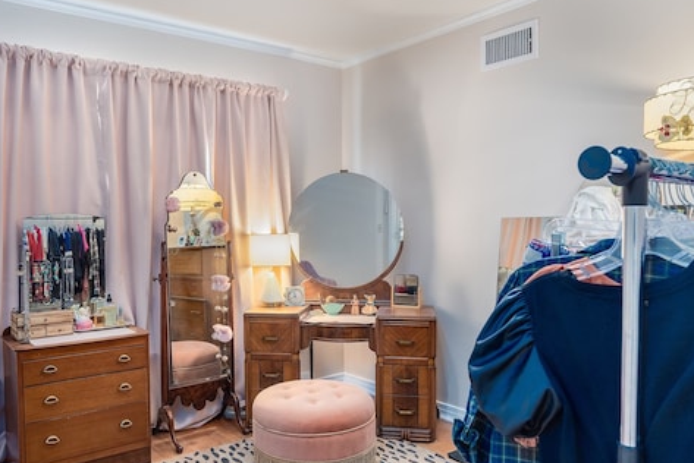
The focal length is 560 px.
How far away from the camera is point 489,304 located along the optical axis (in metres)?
3.50

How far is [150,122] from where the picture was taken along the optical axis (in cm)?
334

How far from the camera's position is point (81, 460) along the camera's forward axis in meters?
2.76

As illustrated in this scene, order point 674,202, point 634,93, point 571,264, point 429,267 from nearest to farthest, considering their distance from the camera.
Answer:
point 571,264 → point 674,202 → point 634,93 → point 429,267

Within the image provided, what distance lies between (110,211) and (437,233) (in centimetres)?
211

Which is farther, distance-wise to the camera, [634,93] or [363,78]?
[363,78]

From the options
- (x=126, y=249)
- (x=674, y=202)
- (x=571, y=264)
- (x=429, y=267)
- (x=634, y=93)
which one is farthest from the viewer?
(x=429, y=267)

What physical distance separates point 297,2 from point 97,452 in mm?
2699

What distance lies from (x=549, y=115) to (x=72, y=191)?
274 centimetres

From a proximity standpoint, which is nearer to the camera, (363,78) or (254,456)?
(254,456)

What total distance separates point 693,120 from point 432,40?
82.2 inches

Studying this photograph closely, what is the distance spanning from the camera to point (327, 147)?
14.5ft

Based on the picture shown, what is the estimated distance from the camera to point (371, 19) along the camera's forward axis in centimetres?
350

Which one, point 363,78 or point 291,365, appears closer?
point 291,365

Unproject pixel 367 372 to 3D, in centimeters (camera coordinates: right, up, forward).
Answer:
(15, -108, 427)

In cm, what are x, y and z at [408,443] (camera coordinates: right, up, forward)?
(36, -125, 334)

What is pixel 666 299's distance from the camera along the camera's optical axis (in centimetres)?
95

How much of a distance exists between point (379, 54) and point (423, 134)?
77 cm

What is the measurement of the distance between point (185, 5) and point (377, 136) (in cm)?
168

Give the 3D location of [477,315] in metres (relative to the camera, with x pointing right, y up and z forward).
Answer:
(0.81, -0.53, 3.57)

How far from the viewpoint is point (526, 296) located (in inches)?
42.4

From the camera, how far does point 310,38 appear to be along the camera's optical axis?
3881 millimetres

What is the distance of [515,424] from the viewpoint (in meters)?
1.00
